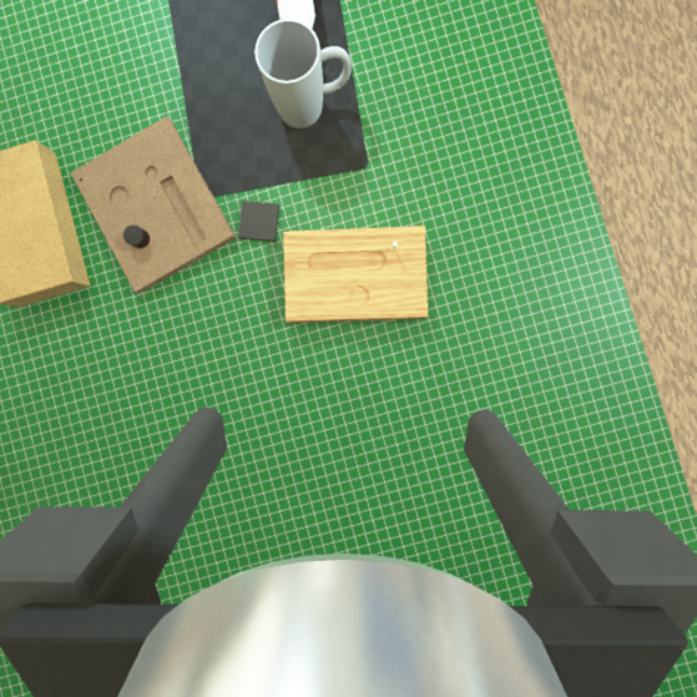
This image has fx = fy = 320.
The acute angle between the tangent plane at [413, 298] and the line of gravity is 90°.
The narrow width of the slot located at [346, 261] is 3 cm.
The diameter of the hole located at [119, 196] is 3 cm.
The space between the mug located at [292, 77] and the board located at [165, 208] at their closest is 13 cm.
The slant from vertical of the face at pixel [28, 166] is 90°.
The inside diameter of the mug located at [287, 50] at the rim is 7 cm.
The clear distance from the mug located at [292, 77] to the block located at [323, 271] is 15 cm.
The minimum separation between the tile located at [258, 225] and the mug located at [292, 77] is 11 cm.
